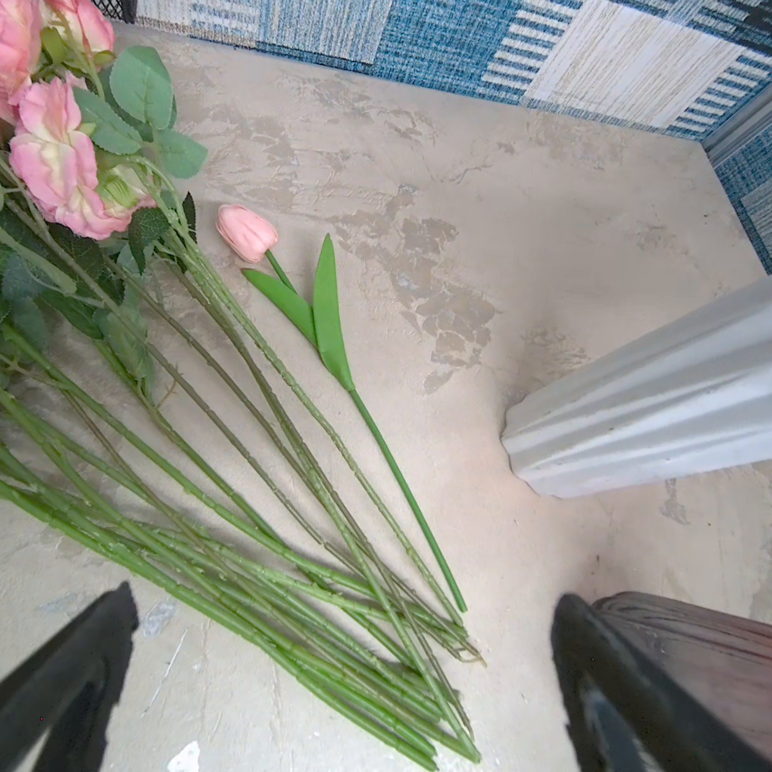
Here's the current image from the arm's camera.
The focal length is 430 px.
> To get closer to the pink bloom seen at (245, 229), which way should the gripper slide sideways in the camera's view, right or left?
left
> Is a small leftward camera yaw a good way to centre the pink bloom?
yes
